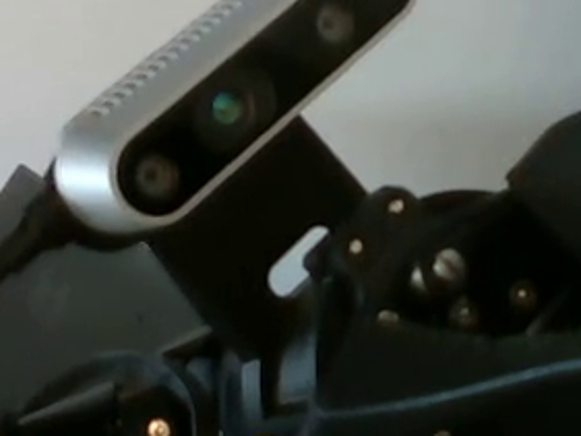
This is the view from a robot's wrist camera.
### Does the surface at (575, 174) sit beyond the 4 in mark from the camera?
Yes

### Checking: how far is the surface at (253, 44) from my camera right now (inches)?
10.0 in

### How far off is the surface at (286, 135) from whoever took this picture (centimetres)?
27.4 cm

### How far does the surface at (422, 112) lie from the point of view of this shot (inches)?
49.7 in

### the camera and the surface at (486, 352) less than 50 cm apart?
Yes

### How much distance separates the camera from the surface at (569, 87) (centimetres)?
127.8 cm

